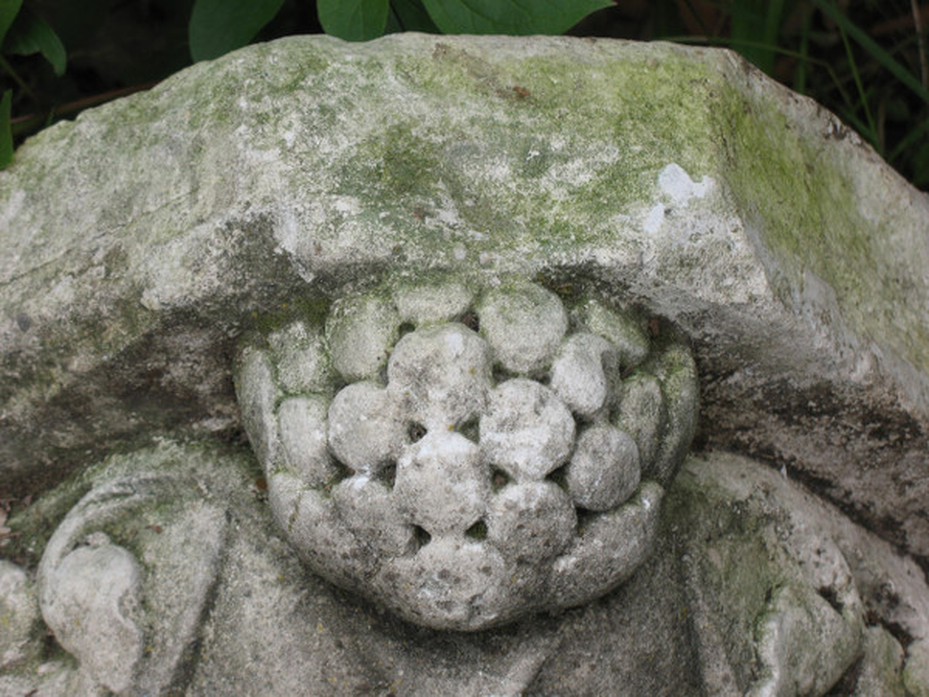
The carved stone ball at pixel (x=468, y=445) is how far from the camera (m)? 0.411 metres
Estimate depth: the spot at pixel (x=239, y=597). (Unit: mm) 457 millimetres
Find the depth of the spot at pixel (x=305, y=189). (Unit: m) 0.439 metres
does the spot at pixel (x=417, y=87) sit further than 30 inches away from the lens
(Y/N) N
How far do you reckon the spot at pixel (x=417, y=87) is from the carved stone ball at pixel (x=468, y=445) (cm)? 11.9 centimetres
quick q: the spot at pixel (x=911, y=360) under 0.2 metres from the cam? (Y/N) N
